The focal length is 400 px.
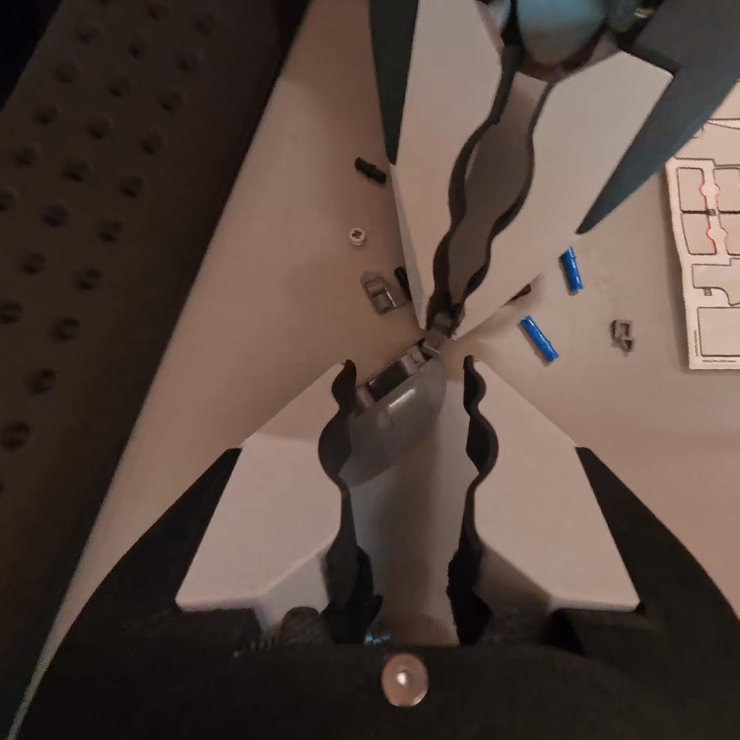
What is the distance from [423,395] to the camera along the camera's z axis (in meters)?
0.160

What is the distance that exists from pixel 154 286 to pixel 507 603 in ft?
0.589

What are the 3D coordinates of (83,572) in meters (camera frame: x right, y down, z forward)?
(-0.113, 0.084, 0.168)

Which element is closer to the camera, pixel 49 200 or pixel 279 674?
pixel 279 674

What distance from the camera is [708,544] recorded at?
0.153m

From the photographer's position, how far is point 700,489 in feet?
0.523

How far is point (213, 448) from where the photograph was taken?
0.585ft

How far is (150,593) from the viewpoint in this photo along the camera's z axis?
63mm

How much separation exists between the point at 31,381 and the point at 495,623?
0.613 ft

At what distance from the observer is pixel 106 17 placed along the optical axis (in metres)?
0.210

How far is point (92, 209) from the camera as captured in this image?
18.5cm

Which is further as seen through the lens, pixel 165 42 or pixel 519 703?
pixel 165 42

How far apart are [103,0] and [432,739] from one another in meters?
0.295

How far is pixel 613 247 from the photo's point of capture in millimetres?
191

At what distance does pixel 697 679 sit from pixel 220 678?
6.2 centimetres

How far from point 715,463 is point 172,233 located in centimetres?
26.0

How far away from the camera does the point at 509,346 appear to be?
182 millimetres

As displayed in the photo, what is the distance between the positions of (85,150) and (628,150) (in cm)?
20.9

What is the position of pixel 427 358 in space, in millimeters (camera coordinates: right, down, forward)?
(25, -3, 164)

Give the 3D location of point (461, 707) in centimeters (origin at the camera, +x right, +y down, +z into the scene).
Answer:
(1.1, 4.0, 4.3)
